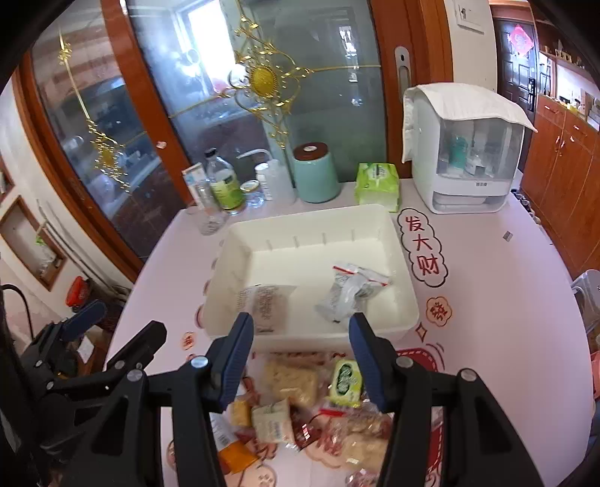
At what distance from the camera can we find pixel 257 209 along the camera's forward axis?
0.610 m

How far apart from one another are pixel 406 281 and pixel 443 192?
247 mm

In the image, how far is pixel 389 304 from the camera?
349 mm

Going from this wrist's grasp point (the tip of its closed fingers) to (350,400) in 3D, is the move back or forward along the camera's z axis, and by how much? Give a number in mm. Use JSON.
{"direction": "forward", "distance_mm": 119}

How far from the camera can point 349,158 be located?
594mm

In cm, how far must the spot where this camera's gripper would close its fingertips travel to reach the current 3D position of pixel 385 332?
16.5

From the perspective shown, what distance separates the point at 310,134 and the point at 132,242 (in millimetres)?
1047

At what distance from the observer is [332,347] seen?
302 mm

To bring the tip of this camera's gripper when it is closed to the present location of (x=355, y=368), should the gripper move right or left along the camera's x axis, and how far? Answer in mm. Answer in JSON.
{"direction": "right", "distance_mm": 70}

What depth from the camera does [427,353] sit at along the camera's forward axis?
0.941ft

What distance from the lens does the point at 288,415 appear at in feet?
0.795

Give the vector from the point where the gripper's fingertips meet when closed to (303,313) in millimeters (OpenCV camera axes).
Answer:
(3, 58, 250)

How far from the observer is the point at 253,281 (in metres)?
0.448

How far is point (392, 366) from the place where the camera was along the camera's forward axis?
0.243 feet

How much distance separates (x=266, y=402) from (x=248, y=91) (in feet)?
2.144

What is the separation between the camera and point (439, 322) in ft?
1.025

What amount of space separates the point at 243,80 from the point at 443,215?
583mm

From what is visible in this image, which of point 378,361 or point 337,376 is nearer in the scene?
point 378,361

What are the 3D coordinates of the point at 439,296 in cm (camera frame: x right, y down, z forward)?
(24.0, 6.6, 34.1)

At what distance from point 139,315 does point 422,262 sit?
0.646 metres

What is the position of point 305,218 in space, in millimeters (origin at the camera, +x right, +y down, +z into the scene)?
(9, -73, 425)

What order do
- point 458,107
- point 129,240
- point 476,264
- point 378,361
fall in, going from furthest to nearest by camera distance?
point 129,240
point 476,264
point 458,107
point 378,361

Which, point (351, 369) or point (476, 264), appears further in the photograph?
point (476, 264)

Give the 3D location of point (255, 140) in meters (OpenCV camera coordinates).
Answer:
(-0.125, -0.321, 0.558)

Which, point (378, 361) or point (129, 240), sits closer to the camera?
point (378, 361)

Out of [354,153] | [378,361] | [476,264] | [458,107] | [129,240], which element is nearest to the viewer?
[378,361]

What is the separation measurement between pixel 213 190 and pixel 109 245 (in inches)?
35.41
